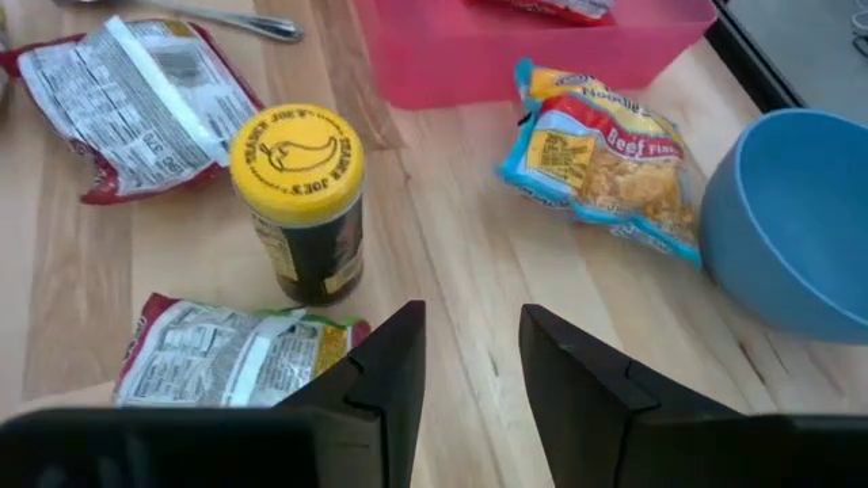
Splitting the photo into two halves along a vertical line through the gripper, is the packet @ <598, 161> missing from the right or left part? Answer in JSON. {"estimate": "left"}
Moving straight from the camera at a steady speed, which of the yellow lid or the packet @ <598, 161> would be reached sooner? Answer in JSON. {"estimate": "the yellow lid"}
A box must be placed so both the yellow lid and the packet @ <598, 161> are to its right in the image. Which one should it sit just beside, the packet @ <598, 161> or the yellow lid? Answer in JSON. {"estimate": "the yellow lid"}
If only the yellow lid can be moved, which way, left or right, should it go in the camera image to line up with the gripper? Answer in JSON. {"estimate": "right"}
